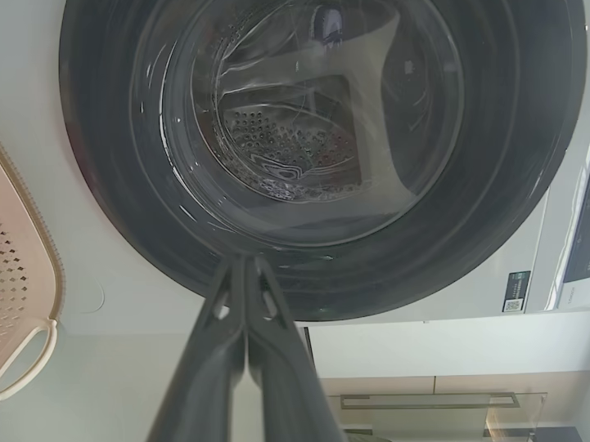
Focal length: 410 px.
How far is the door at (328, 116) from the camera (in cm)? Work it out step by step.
True span ≈ 44.7 cm
Edges: (64, 116), (577, 116)
Span in the image = 577 − 64 = 513 px
Depth = focal length × true span ÷ span in the image = 410 × 44.7 ÷ 513 = 35.7 cm
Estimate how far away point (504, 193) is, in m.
0.365
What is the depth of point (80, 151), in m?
0.397
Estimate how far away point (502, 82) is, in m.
0.342
